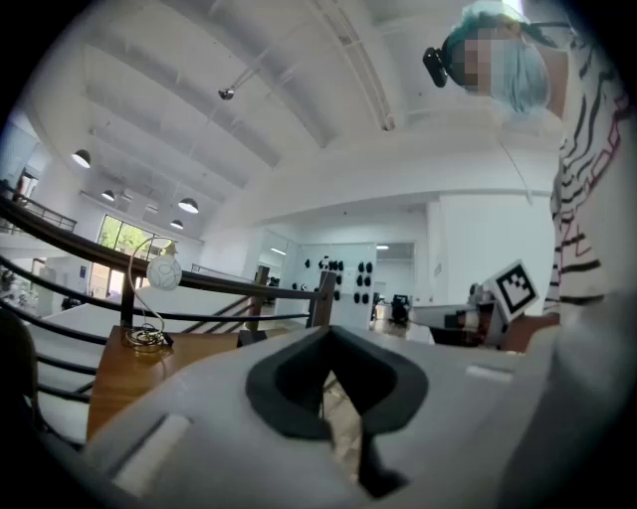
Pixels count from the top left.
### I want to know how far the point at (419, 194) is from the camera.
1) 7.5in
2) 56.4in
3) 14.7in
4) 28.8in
2) 56.4in

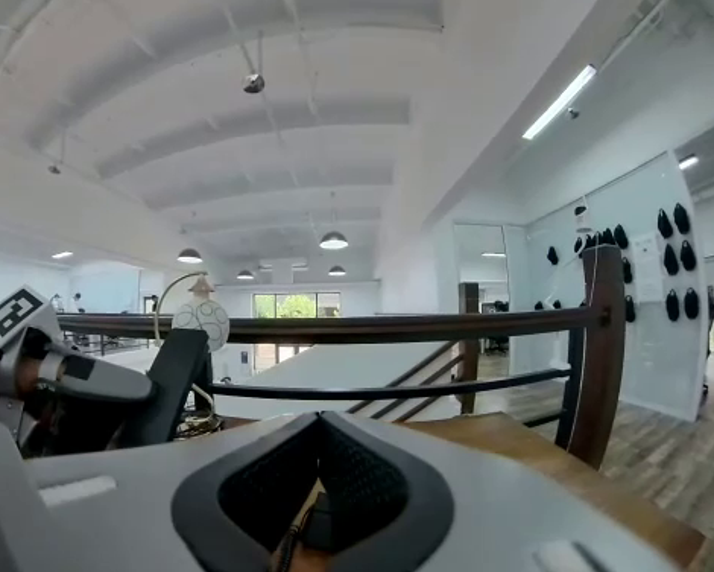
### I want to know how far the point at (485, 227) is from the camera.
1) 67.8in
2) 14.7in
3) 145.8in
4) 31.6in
3) 145.8in

